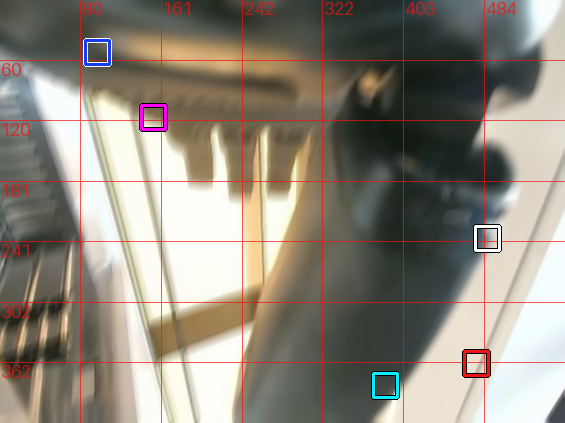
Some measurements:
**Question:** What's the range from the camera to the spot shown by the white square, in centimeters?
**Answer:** Roughly 5.2 centimeters from the viewpoint.

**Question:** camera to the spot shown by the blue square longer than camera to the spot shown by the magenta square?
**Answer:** no

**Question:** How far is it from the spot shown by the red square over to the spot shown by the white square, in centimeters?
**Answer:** That's roughly 104.4 centimeters.

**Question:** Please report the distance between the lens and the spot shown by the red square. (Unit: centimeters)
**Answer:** 87.3 centimeters, roughly.

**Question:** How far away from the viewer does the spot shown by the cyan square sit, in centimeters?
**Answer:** Looks like 6.7 centimeters.

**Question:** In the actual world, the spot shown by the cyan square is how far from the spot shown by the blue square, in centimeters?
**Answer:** Straight line: 8.0 centimeters.

